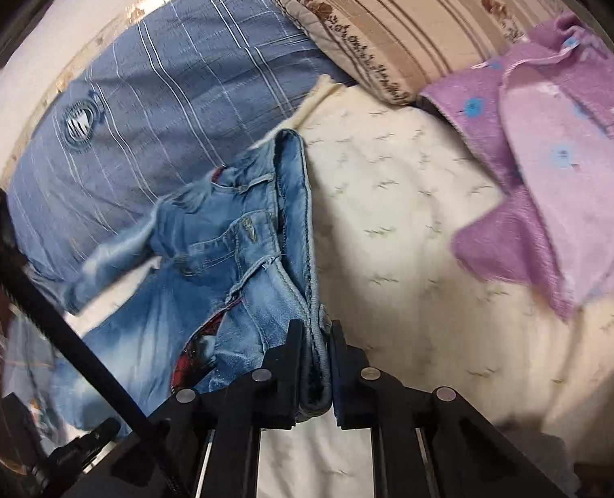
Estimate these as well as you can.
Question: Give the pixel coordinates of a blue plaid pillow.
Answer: column 158, row 89

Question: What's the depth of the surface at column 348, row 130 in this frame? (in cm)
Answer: The z-distance from the camera to the surface at column 348, row 130 is 31.3 cm.

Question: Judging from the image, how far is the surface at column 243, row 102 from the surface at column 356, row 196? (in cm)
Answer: The surface at column 356, row 196 lies at a distance from the surface at column 243, row 102 of about 26.6 cm.

